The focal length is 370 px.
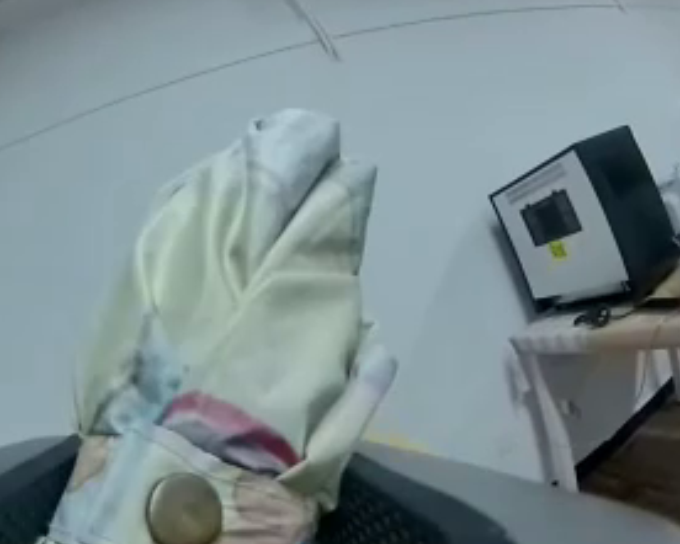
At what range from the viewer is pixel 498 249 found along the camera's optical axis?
61.03 inches

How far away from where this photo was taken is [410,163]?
151.9 centimetres

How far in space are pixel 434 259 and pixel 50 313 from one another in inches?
55.42

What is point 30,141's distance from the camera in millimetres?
1085

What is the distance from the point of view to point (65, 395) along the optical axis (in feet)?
3.199

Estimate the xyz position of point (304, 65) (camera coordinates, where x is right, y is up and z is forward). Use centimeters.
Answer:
(-10.6, 87.9, 149.4)

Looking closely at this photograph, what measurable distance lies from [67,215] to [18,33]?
3.530ft

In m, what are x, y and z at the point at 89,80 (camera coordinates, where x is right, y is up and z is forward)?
(-0.985, 0.832, 1.202)

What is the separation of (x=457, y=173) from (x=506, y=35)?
1049 mm

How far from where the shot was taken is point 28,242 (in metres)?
1.022

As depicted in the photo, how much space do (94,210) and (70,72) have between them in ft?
2.291

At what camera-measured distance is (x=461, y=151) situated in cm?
160.9

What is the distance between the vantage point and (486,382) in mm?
1421

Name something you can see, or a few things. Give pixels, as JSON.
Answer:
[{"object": "umbrella", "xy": [205, 476]}]

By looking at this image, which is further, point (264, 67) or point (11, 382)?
point (264, 67)

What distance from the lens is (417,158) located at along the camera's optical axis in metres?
1.535

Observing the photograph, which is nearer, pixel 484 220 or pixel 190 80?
pixel 190 80

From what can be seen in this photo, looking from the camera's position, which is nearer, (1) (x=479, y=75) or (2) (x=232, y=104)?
(2) (x=232, y=104)
